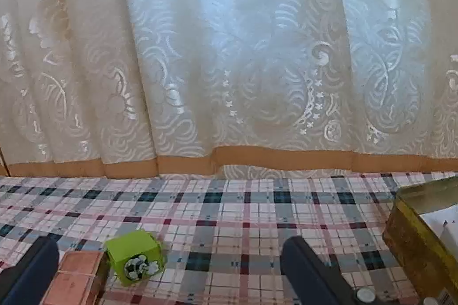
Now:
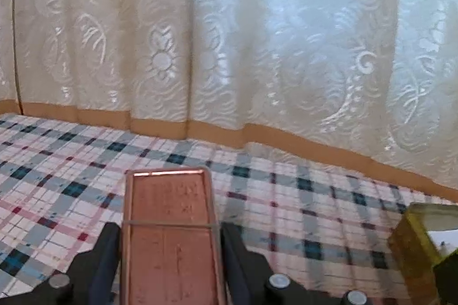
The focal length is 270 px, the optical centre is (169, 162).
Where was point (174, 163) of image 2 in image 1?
[145, 201]
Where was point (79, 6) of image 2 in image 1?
[35, 66]
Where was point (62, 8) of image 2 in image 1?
[22, 70]
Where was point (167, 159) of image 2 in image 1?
[139, 198]
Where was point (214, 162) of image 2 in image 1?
[186, 193]
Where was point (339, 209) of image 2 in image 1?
[323, 214]
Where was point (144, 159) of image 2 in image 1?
[116, 203]
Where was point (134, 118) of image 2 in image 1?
[106, 164]
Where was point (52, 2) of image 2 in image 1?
[13, 67]
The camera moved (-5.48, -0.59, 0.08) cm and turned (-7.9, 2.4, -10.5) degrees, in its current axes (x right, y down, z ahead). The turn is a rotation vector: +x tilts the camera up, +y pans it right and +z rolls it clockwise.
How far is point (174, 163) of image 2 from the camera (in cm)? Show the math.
Match in image 1: (145, 201)
Lens distortion: small
With the camera's turn undone = (145, 201) rotated by (7.9, -2.4, 10.5) degrees = (131, 158)
Parallax in x = 131 - 174 = -43 px
Pixels from centre = 131 - 169 = -38 px
Depth = (focal length × move right - pixels from centre × move ahead) / parallax = (270 × (-5.48) - (-38) × 0.08) / (-43) = (-1479.6 - (-3.04)) / (-43) = -1476.56 / (-43) = 34.3 cm
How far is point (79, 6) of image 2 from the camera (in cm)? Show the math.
Match in image 1: (35, 66)
Lens distortion: too large to triangulate
Estimated depth ≈ 32.0 cm
